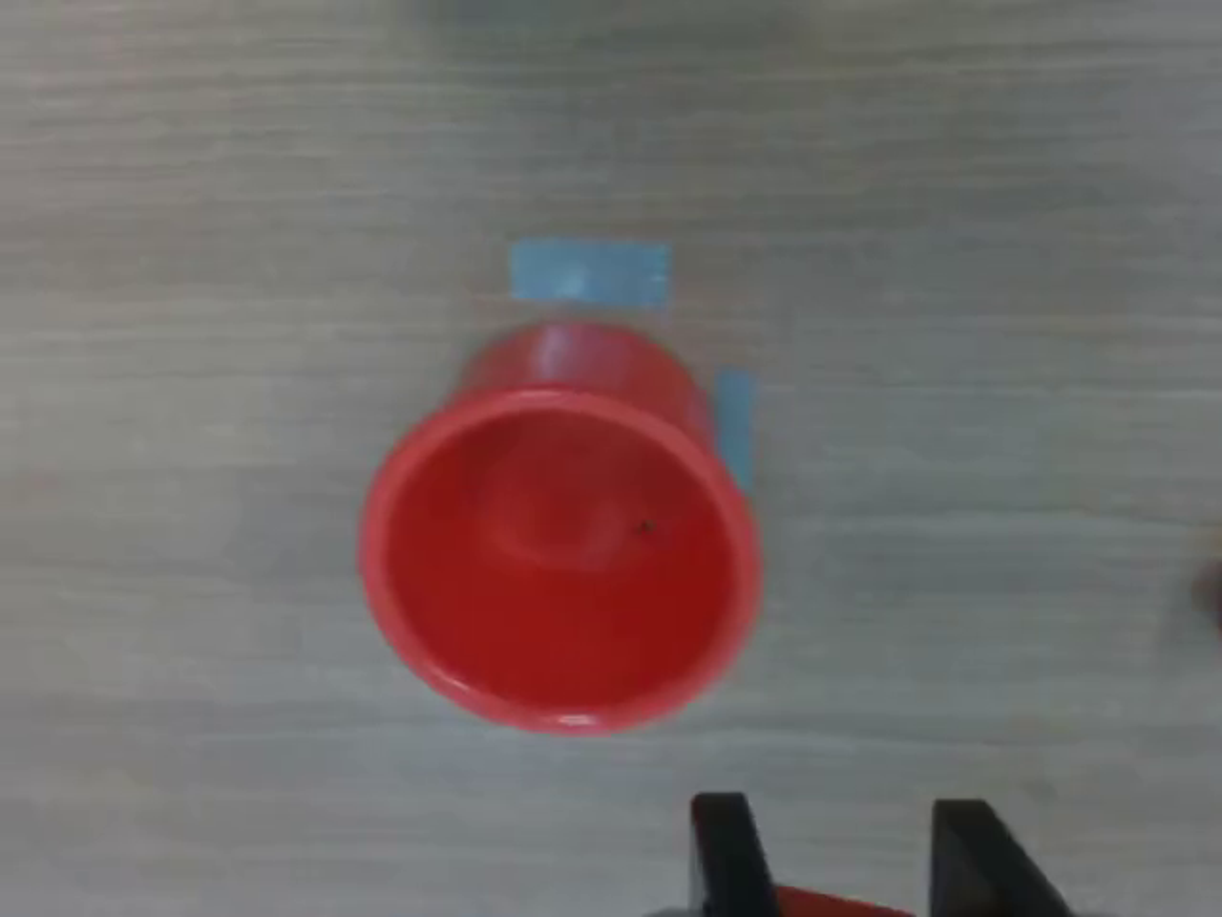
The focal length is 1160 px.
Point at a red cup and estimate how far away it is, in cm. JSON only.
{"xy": [562, 554], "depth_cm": 34.7}
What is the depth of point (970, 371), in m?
0.326
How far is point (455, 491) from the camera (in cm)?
32.7
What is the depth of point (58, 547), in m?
0.369
